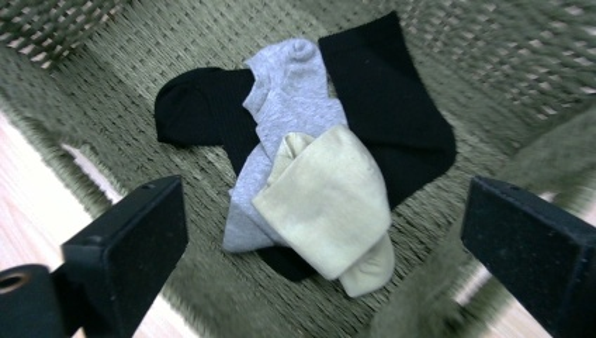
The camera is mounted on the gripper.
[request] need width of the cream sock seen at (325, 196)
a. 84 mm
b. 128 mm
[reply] a.
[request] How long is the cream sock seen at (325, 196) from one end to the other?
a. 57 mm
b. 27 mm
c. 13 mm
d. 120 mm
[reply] d.
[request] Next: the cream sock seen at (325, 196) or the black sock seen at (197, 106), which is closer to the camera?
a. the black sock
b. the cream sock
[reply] b.
